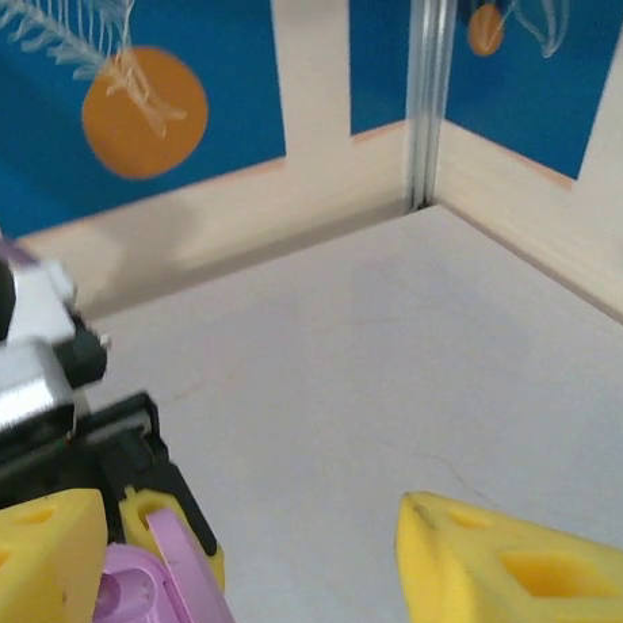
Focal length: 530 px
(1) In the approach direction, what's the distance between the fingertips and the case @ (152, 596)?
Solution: 39 millimetres forward.
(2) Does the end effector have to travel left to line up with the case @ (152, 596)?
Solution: yes
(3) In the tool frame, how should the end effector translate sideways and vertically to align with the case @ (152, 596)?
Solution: 30 millimetres left, then 75 millimetres down.
